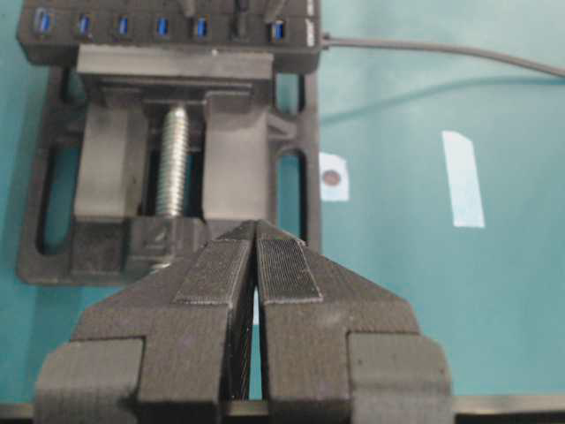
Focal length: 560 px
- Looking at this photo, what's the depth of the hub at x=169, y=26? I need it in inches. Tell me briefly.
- The camera is 11.6 inches from the hub at x=169, y=26.
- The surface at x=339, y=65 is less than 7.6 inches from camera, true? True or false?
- false
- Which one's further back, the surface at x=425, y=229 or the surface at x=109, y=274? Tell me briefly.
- It's the surface at x=425, y=229.
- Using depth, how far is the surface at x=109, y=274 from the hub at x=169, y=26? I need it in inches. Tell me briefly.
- approx 5.2 inches
